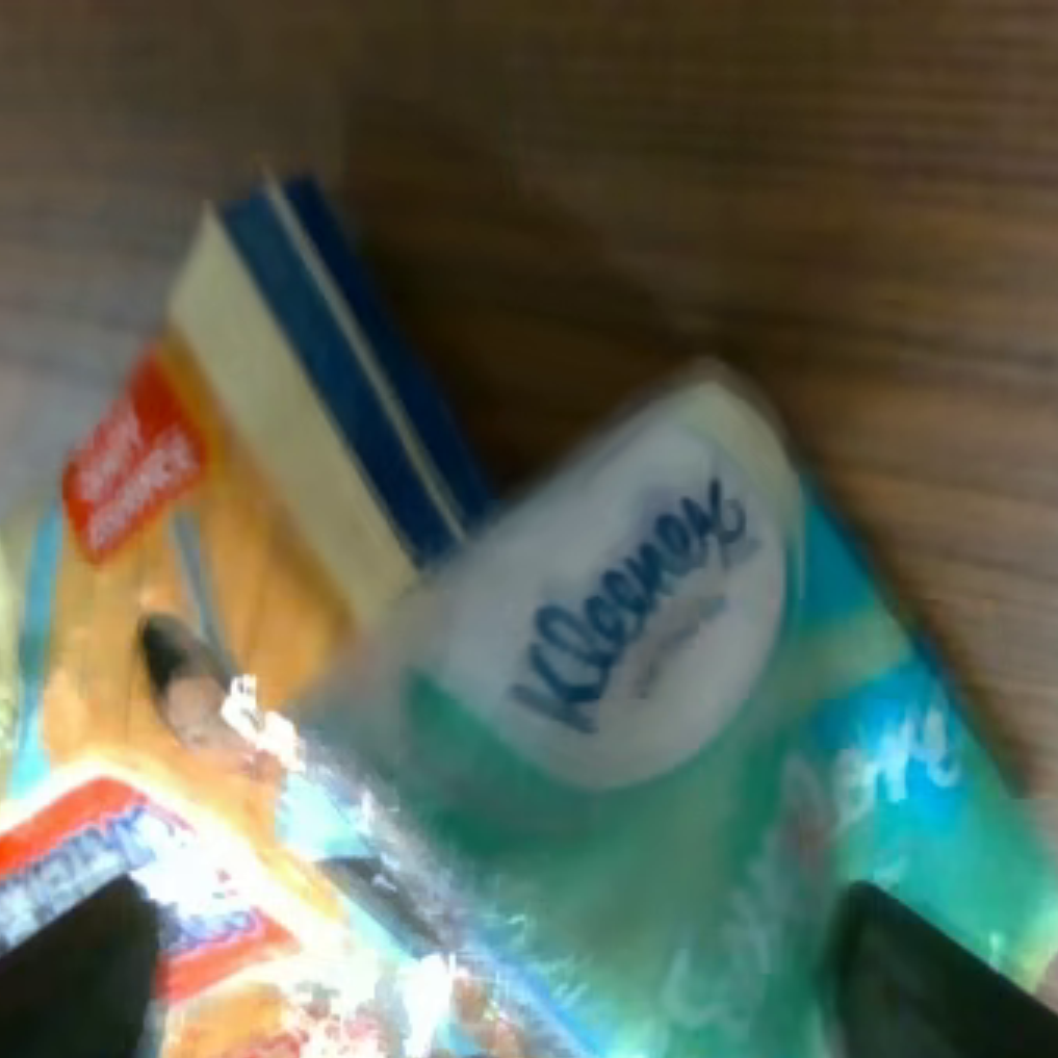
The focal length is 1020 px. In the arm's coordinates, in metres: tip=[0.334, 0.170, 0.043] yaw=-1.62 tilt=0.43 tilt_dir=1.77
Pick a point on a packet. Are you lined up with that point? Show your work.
Packet: at (641, 731)
Spot straight below the gripper: (644, 652)
Gap right in the picture ≈ 0.011 m
Gap up in the picture ≈ 0.022 m (as if seen from straight overhead; perspective puts the point's pixel below the landing spot)
Picture right, in the arm's axes = (cos(yaw), sin(yaw)) = (cos(-1.62), sin(-1.62)) = (-0.049, -0.999)
Picture up, in the arm's axes = (-sin(yaw), cos(yaw)) = (0.999, -0.049)
Move = gap right · picture right + gap up · picture up = 0.011 · (-0.049, -0.999) + 0.022 · (0.999, -0.049) = (0.021, -0.012) m
Target = tip + move = (0.334, 0.170) + (0.021, -0.012) = (0.355, 0.158) m
Length of the move = √(0.021² + (-0.012)²) = 0.024 m
Lined up (within 0.02 m)? 0.024 ≥ 0.02, so no
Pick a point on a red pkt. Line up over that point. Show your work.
Red pkt: at (135, 463)
Spot straight below the gripper: (644, 652)
Gap right in the picture ≈ -0.053 m
Gap up in the picture ≈ 0.028 m
Picture right, in the arm's axes = (cos(yaw), sin(yaw)) = (cos(-1.62), sin(-1.62)) = (-0.049, -0.999)
Picture up, in the arm's axes = (-sin(yaw), cos(yaw)) = (0.999, -0.049)
Move = gap right · picture right + gap up · picture up = -0.053 · (-0.049, -0.999) + 0.028 · (0.999, -0.049) = (0.031, 0.052) m
Target = tip + move = (0.334, 0.170) + (0.031, 0.052) = (0.365, 0.222) m
Length of the move = √(0.031² + 0.052²) = 0.061 m
Lined up already (within 0.02 m)? 0.061 ≥ 0.02, so no
